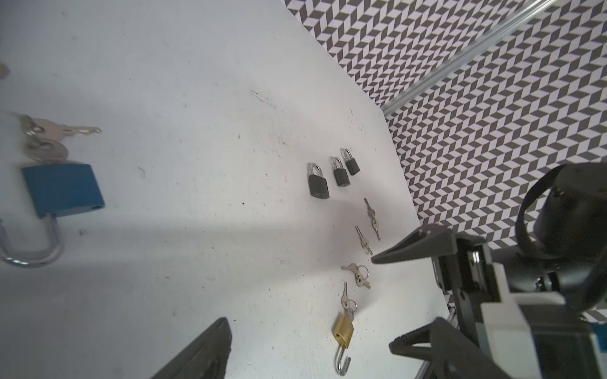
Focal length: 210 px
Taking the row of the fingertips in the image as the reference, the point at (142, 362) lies below it.
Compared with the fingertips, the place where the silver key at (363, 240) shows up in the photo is higher.
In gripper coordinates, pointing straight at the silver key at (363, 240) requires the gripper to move down.
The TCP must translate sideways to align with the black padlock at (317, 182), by 11 millimeters left.
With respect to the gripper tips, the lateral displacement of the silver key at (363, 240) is 66 millimeters right.
